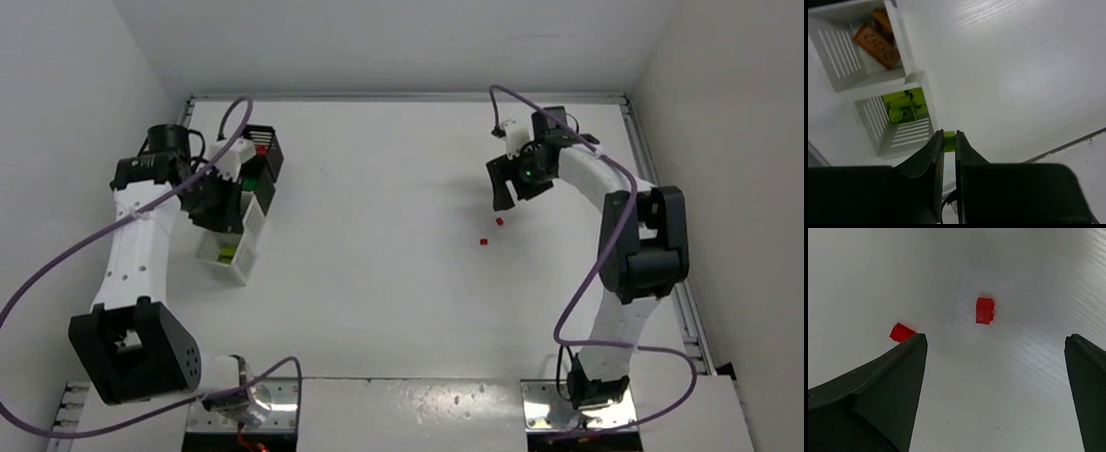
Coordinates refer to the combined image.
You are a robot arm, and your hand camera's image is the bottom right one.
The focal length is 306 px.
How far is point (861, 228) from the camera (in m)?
0.200
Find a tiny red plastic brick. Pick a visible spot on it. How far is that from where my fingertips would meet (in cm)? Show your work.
Where the fingertips would meet: pixel (995, 340), depth ≈ 14.9 cm
Tiny red plastic brick: pixel (984, 309), depth ≈ 20.1 cm
Forward = object depth - fingertip depth = 20.1 - 14.9 = 5.2 cm
Right of the fingertips ≈ -0.8 cm
Down from the fingertips ≈ -1.3 cm
Straight-line distance = √(forward² + right² + down²) = √(5.2² + (-0.8)² + (-1.3)²) = 5.4 cm
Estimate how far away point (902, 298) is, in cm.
21.3
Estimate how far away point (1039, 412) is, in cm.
22.9
